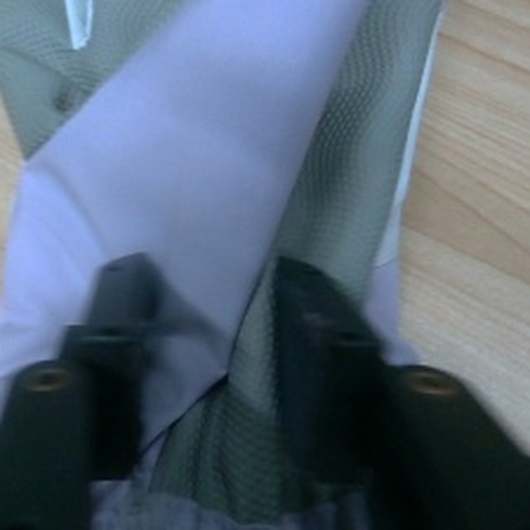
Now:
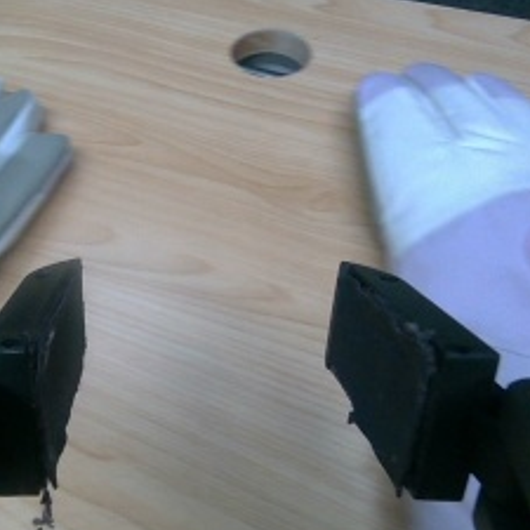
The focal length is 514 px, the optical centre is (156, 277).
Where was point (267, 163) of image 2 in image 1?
out of view
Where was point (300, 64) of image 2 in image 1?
out of view
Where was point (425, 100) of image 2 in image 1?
out of view
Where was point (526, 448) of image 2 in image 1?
on the gripper
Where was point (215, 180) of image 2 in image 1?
[503, 269]
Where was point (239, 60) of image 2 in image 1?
out of view
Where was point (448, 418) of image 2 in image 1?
on the gripper
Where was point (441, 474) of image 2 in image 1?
on the gripper
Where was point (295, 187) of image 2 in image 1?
out of view
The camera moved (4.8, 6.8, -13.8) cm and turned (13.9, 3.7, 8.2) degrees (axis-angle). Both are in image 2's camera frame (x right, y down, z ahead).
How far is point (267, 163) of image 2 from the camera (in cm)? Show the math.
Same point in image 1: out of view, so can't triangulate
Depth by eye ≈ 27.0 cm
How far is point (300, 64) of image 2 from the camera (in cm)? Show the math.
Same point in image 1: out of view, so can't triangulate
Depth by eye ≈ 33.4 cm
